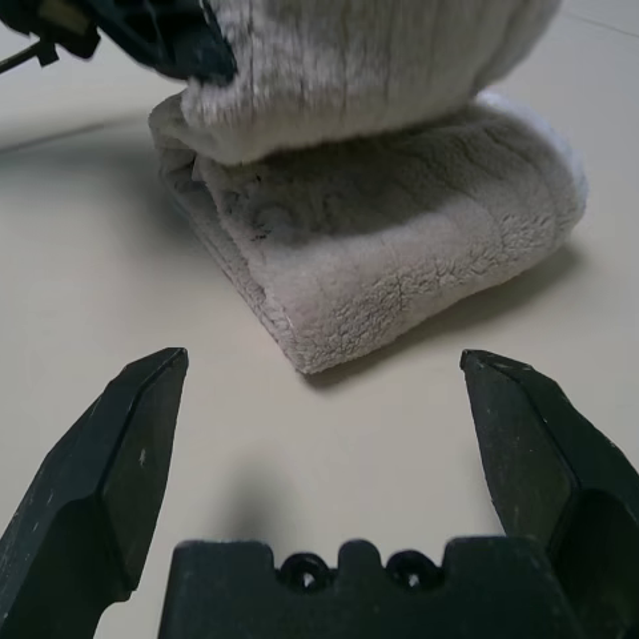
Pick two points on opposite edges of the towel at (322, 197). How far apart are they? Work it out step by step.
Real span ≈ 12.8 cm
Edges: (213, 255), (507, 101)
Apparent span = sqrt((507 - 213)^2 + (255 - 101)^2) = 332 px
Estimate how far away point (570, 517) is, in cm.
7.6
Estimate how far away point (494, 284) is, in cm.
17.9
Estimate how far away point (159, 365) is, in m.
0.11
